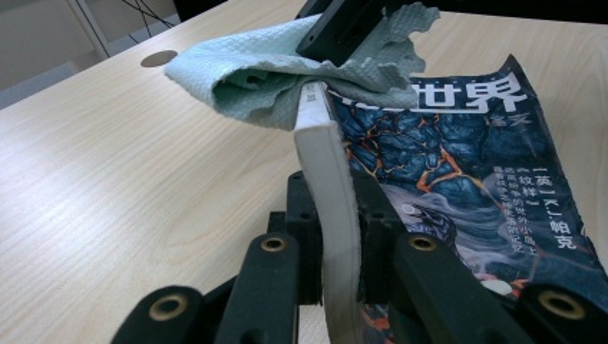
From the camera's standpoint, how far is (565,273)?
151 mm

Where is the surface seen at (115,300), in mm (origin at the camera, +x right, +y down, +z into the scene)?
(-107, 72, 174)

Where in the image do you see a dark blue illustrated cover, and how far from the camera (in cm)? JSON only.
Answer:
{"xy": [459, 156], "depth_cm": 20.7}

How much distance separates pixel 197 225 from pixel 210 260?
29mm

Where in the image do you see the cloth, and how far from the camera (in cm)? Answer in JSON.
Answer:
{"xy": [273, 68], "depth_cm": 12.9}

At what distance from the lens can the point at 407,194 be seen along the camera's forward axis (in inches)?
7.56

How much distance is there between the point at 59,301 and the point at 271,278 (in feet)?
0.614

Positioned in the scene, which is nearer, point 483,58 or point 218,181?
point 218,181

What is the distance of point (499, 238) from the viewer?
0.166m

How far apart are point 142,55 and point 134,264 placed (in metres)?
0.344

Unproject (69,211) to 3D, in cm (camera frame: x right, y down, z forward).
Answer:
(-17.4, 2.9, 22.8)

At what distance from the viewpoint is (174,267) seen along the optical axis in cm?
18.5

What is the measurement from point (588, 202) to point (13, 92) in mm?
1596

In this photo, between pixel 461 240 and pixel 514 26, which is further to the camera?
pixel 514 26

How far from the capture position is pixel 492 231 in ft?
0.555

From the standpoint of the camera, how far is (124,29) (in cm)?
125.9

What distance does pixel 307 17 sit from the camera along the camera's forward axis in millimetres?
158

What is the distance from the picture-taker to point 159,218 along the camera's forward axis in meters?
0.213

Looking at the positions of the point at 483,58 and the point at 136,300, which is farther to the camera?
the point at 483,58
